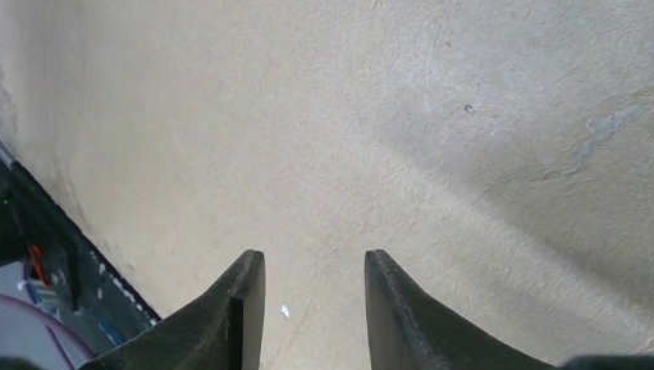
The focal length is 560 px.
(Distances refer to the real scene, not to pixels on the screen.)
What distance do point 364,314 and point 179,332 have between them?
0.451 feet

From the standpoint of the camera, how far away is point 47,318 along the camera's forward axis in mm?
499

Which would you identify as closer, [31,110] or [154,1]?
[154,1]

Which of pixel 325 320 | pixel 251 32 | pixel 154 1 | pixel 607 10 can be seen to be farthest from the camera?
pixel 154 1

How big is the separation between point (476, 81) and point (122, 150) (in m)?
0.24

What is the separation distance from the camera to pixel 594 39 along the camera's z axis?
0.428 ft

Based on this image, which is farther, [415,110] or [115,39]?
[115,39]

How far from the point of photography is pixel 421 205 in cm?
18.1

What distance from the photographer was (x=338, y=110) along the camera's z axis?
194 mm

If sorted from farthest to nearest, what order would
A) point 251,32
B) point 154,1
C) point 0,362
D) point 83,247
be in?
point 83,247 → point 154,1 → point 251,32 → point 0,362

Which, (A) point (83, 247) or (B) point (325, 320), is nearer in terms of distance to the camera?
(B) point (325, 320)

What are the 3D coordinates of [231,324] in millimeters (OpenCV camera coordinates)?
(-16, 24, 94)

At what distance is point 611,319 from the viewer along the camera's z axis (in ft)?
0.48

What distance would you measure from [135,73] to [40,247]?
257 millimetres

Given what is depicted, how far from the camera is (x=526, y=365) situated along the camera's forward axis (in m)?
0.07

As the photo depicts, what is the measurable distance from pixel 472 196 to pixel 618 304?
1.89 inches

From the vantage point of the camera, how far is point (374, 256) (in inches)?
5.53

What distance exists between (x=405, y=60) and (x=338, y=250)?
80mm

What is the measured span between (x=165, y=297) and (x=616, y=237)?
27.8 centimetres

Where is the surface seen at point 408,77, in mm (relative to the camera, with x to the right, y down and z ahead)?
(25, -32, 170)

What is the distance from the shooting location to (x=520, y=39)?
14.3 cm

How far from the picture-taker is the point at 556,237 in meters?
0.15

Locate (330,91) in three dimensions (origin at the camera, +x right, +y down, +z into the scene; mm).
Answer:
(1, -32, 195)
